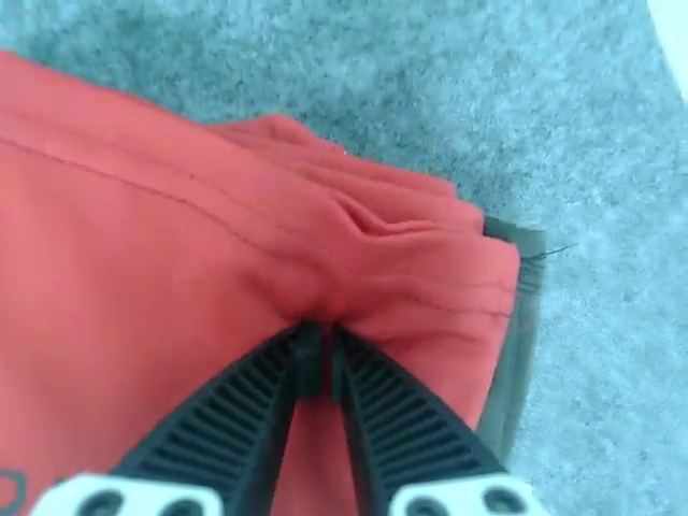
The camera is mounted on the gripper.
What's the range from the camera to the point at x=574, y=338? Reply in plain English.
The z-distance from the camera to the point at x=574, y=338 is 7.2 inches.

depth of the red shirt at x=194, y=215
Reply in plain English.
Seen from the camera, the red shirt at x=194, y=215 lies at a depth of 4.8 inches.

How far is the point at x=511, y=149 from me, looking through this camera? Reply in plain English.
The estimated depth of the point at x=511, y=149 from the camera is 6.9 inches.

Estimate depth: the point at x=163, y=56. Reply in plain English.
Seen from the camera, the point at x=163, y=56 lies at a depth of 5.8 inches.

